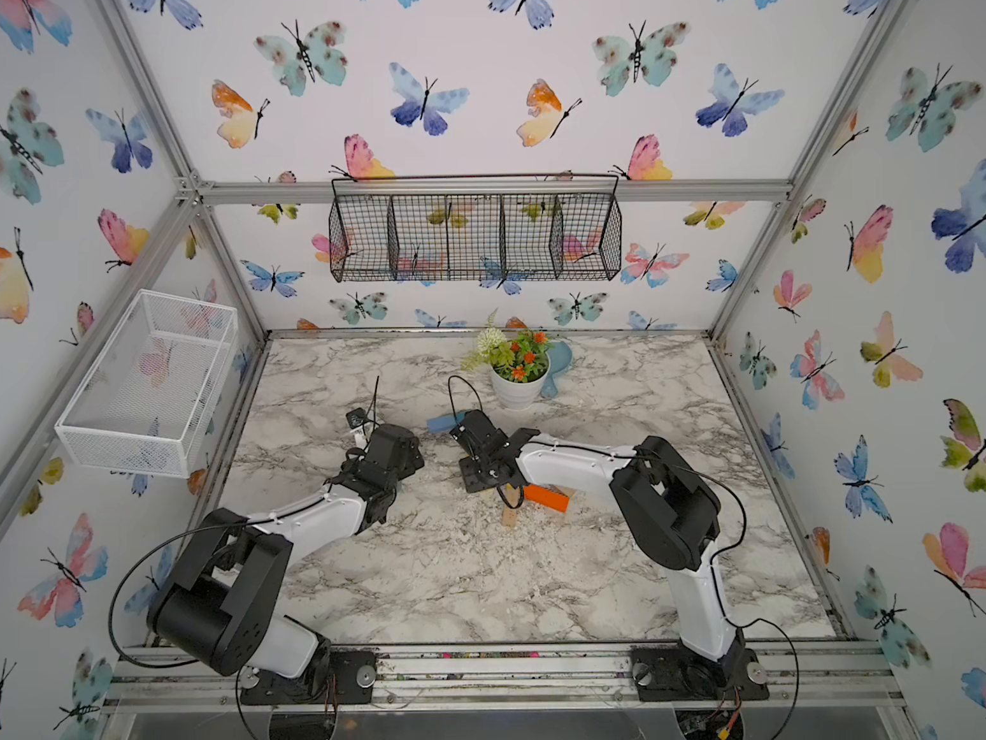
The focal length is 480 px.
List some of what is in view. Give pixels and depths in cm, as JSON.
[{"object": "red orange block", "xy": [560, 502], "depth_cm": 93.8}, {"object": "aluminium base rail", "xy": [439, 671], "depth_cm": 76.7}, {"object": "white pot with flowers", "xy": [520, 362], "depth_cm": 99.3}]
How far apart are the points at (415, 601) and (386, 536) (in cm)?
13.2
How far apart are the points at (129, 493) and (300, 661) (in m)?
0.444
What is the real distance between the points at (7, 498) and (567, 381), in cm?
97.8
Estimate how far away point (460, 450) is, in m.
1.019
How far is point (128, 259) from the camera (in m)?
0.815
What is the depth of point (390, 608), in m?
0.826
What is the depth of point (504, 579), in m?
0.854
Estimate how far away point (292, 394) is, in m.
1.116
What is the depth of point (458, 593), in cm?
84.0
